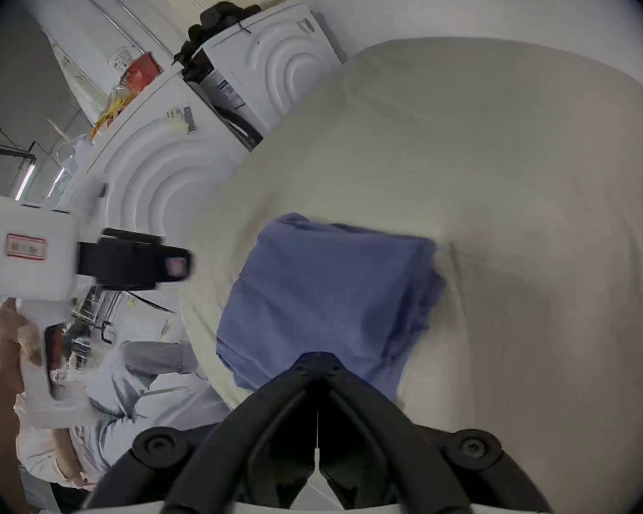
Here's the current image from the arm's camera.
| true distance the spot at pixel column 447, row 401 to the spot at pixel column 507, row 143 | 29.4 cm |
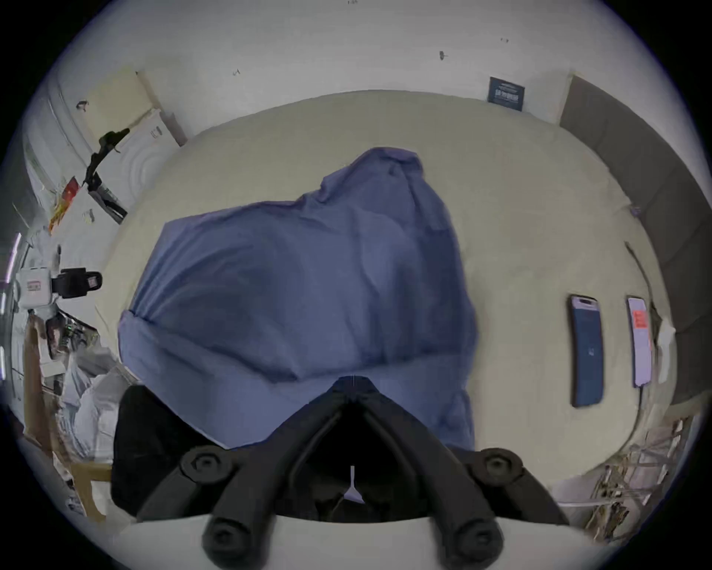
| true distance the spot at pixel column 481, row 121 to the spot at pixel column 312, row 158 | 49.9 cm |
